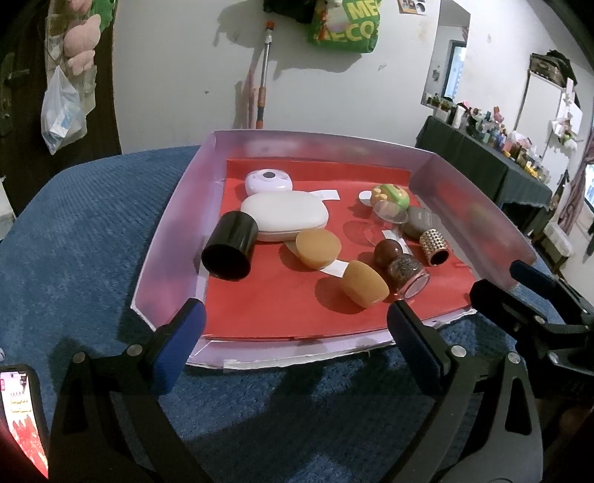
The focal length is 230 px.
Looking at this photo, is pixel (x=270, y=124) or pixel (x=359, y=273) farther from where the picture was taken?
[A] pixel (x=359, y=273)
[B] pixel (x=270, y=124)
[B] pixel (x=270, y=124)
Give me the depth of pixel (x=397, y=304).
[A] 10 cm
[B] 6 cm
[A] 10 cm
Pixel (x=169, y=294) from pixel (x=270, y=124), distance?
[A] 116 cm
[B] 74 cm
[A] 116 cm
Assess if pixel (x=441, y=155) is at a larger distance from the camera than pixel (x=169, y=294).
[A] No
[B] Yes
[B] Yes
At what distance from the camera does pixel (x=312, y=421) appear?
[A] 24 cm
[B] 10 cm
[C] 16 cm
[B] 10 cm
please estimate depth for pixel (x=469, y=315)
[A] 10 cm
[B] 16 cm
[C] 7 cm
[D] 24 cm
[B] 16 cm
